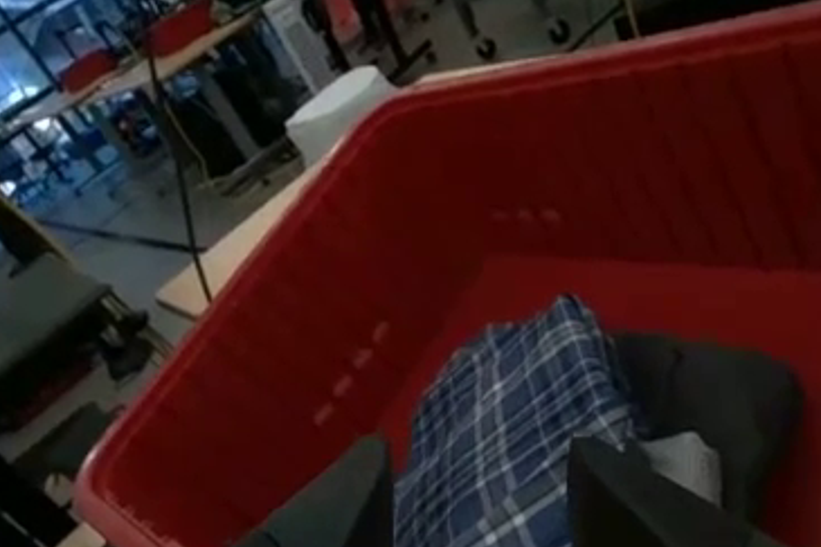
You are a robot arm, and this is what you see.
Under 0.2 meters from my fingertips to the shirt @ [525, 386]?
Nope.
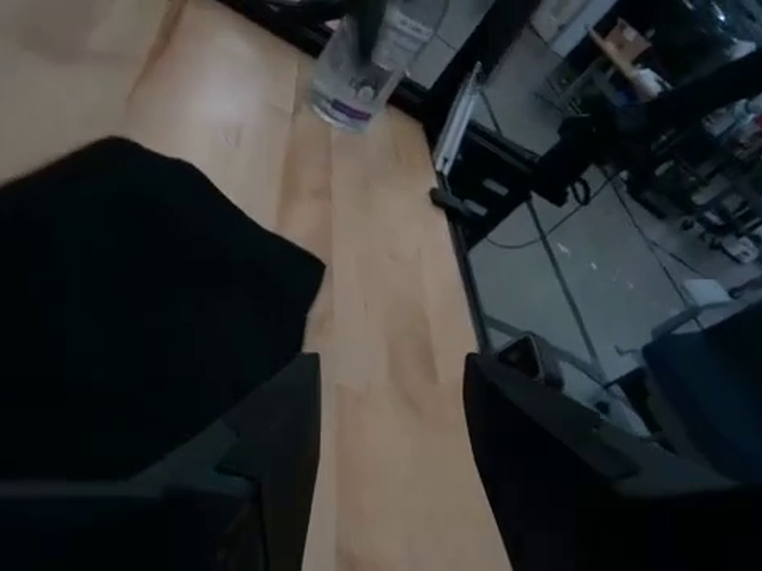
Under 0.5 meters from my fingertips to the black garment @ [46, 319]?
Yep.
